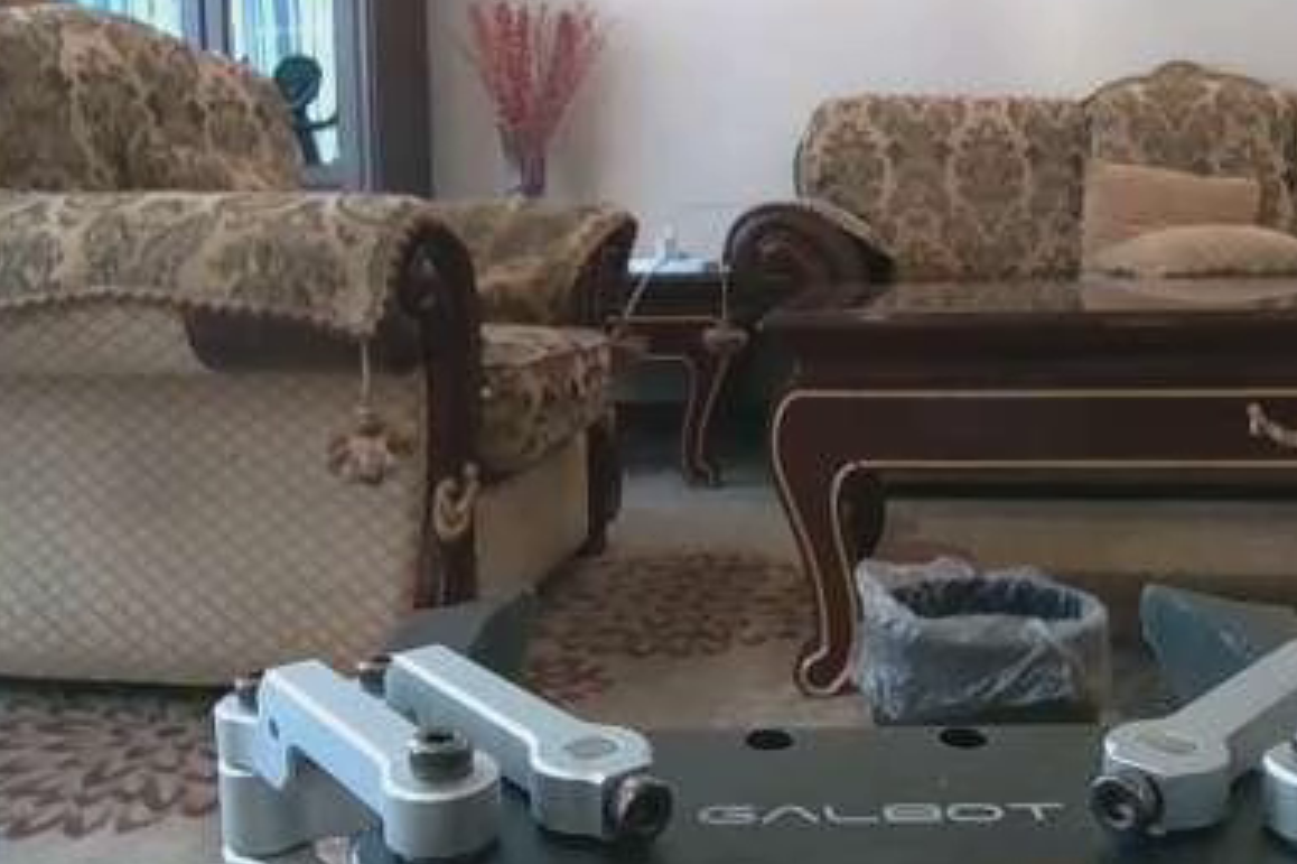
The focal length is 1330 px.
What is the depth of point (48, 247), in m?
1.55
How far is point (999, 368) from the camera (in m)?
1.72
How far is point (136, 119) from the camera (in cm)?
205.5
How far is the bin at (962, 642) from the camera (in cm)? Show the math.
Actual size ≈ 23.1 cm
Edges: (858, 642), (1110, 642)
Apparent size = 1110 - 858 = 252 px
Depth = focal length · actual size / apparent size = 1330 · 23.1 / 252 = 121.9 cm
